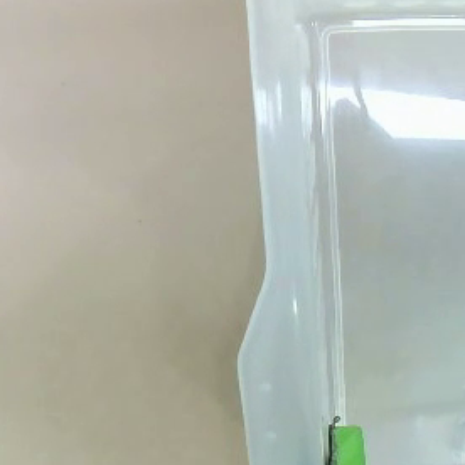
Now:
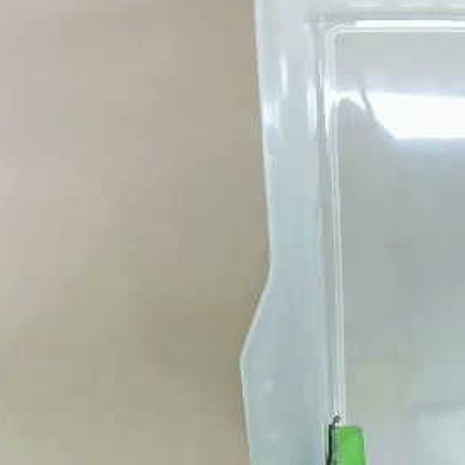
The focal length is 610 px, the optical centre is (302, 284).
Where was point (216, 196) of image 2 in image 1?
[51, 138]
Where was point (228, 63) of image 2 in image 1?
[64, 10]
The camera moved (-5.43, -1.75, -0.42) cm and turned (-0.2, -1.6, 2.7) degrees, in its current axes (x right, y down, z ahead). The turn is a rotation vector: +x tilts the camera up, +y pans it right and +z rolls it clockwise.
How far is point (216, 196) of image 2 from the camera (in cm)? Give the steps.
Match in image 1: (51, 138)
Lens distortion: too large to triangulate
Depth by eye ~ 19.9 cm
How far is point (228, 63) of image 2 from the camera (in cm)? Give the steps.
Match in image 1: (64, 10)
Lens distortion: too large to triangulate
Depth by eye ~ 18.3 cm
